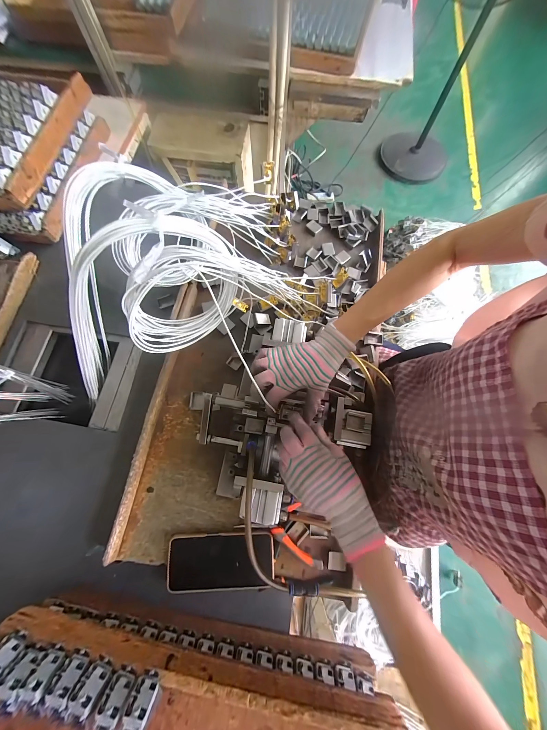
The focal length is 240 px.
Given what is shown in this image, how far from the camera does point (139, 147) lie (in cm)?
75.7

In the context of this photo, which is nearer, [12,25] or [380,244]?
[380,244]

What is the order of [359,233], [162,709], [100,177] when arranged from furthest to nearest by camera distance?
[359,233]
[100,177]
[162,709]

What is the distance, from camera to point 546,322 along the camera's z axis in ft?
0.65

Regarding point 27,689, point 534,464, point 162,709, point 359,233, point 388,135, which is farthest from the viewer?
point 388,135

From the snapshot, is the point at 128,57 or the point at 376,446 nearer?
the point at 376,446

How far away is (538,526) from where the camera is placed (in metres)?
0.17

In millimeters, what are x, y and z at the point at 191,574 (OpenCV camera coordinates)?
(-130, 330, 386)

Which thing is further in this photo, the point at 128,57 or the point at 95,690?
the point at 128,57

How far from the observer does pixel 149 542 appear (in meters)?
0.41

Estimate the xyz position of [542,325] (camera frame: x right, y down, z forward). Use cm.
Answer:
(21.9, -3.2, 19.9)

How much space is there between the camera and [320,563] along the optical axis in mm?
391

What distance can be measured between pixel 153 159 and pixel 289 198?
0.57 meters

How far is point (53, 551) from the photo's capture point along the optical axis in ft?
1.41

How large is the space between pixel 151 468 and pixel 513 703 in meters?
1.48

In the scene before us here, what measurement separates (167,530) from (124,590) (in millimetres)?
121

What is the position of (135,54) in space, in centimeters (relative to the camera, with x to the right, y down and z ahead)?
(-42.2, -95.4, 75.1)

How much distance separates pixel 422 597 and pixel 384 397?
103.9cm

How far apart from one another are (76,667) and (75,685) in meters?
0.01

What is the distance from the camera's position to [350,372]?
466 mm

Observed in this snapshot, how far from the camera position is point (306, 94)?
29.32 inches

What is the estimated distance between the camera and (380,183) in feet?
5.28

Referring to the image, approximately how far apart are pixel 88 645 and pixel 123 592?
0.12m
